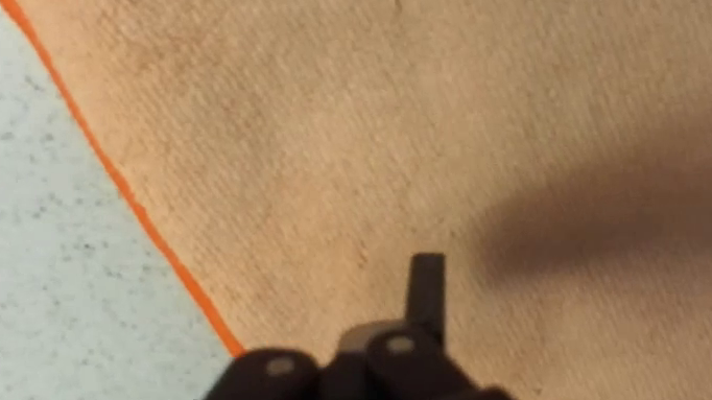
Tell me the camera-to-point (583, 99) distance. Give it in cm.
Approximately 17.2 centimetres.
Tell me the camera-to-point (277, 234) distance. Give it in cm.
Approximately 20.0 centimetres.
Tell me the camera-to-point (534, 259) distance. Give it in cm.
Approximately 19.2 centimetres.
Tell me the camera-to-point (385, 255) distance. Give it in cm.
Approximately 19.8 centimetres.
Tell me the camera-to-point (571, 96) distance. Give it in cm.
Approximately 17.2 centimetres.
